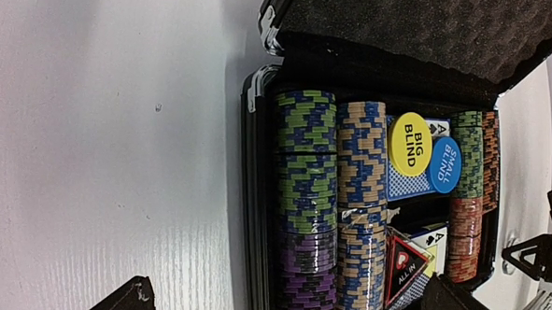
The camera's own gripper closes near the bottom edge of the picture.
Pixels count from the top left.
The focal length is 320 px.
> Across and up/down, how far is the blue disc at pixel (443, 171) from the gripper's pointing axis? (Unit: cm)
13.2 cm to the right, then 4.8 cm down.
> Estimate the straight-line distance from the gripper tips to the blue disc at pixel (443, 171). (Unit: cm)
20.9 cm.
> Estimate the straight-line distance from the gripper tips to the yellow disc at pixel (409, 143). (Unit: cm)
17.3 cm.
